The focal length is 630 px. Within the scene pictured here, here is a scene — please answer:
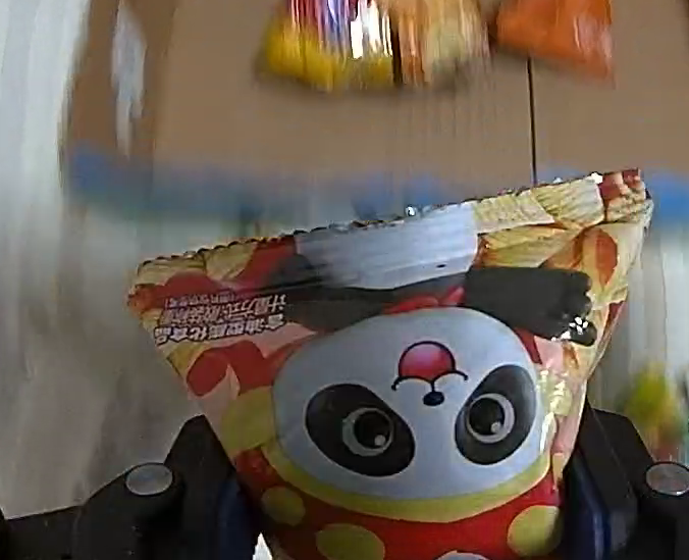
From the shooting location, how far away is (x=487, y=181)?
313 mm

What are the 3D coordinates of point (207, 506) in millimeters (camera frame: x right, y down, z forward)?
(-19, 31, 80)

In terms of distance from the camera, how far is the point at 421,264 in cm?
9.0

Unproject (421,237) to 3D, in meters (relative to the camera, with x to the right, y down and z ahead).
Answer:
(0.011, -0.006, 0.092)

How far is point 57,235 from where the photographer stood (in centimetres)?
28.4

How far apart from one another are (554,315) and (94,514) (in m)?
0.068

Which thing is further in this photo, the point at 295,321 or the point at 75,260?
the point at 75,260

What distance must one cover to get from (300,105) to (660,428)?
26.0 centimetres

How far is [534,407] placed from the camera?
81 mm

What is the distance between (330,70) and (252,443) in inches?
9.48

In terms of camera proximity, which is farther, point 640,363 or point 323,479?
point 640,363

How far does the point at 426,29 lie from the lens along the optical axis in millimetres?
291

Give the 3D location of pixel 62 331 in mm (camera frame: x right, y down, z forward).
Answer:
(-135, 28, 278)

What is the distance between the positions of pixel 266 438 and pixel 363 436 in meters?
0.015

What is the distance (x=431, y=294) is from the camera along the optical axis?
8.7 cm

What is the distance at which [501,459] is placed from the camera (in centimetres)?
7.9

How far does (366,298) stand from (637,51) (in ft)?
1.068

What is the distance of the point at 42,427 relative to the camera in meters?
0.273

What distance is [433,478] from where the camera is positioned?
0.080 metres

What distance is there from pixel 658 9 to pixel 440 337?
1.169 feet

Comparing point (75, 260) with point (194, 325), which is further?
point (75, 260)
